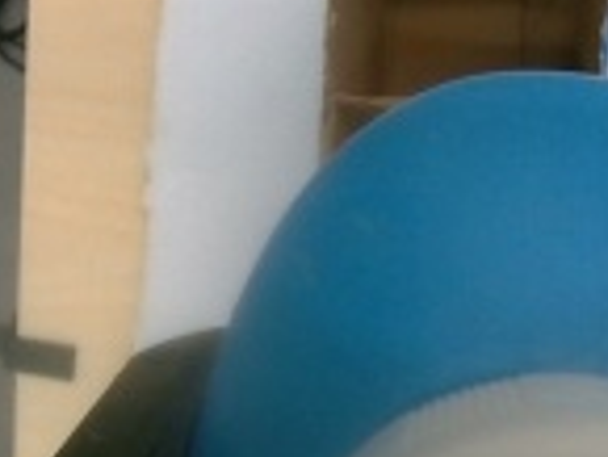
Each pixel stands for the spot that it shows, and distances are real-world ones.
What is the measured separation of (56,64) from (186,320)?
0.168m

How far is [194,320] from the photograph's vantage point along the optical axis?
525mm

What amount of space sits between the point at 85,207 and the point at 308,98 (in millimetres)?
148

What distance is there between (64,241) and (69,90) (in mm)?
87

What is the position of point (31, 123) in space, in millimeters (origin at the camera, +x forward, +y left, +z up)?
(561, 158, 59)

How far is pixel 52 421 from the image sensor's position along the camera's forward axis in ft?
1.824

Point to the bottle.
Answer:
(538, 358)

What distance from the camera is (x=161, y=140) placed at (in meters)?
0.532

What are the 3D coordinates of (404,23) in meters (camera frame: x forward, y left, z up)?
(0.491, -0.054, 0.107)

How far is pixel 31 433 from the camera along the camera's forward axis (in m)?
0.559

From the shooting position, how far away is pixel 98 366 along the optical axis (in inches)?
21.63

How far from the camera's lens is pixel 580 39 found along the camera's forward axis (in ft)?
1.363

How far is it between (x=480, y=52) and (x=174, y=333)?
0.754ft

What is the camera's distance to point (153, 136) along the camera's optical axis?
533 mm

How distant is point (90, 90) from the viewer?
0.552 m
